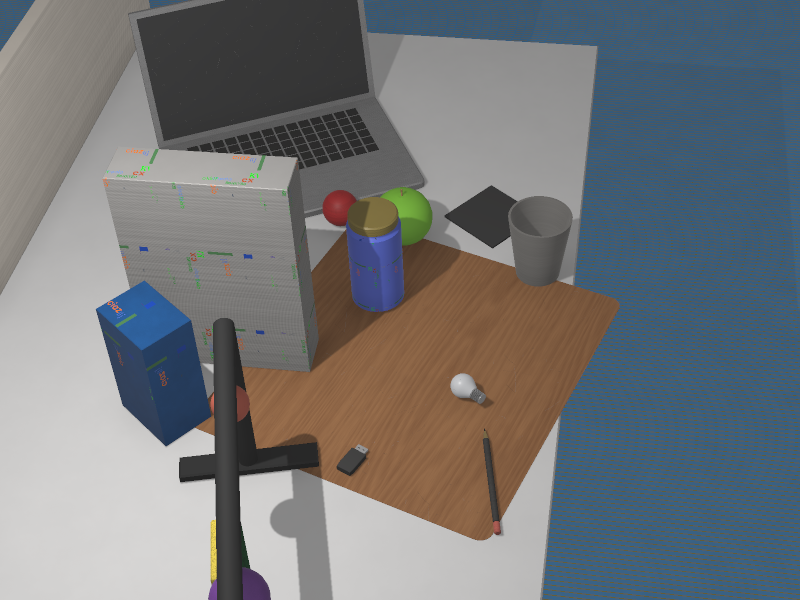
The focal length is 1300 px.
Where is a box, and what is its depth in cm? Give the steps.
Position in the image: (155, 362)
Opposite edges: (135, 286), (177, 438)
Apparent size = √((177 − 135)² + (438 − 286)²) = 158 px
Real size ≈ 19.0 cm
Depth = focal length × real size ÷ apparent size = 1300 × 19.0 ÷ 158 = 156.3 cm
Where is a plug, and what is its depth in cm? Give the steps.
Position in the image: (352, 460)
Opposite edges: (342, 471), (364, 447)
Apparent size = √((364 − 342)² + (471 − 447)²) = 33 px
Real size ≈ 3.9 cm
Depth = focal length × real size ÷ apparent size = 1300 × 3.9 ÷ 33 = 153.6 cm
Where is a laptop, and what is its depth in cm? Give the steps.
Position in the image: (273, 90)
Opposite edges: (154, 129), (372, 79)
Apparent size = √((372 − 154)² + (129 − 79)²) = 224 px
Real size ≈ 33.9 cm
Depth = focal length × real size ÷ apparent size = 1300 × 33.9 ÷ 224 = 196.7 cm
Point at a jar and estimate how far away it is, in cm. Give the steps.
Position in the image: (375, 254)
Opposite edges: (371, 197), (380, 311)
Apparent size = √((380 − 371)² + (311 − 197)²) = 114 px
Real size ≈ 15.2 cm
Depth = focal length × real size ÷ apparent size = 1300 × 15.2 ÷ 114 = 173.3 cm
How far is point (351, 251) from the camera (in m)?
1.623
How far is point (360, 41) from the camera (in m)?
1.954
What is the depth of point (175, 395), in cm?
149.8
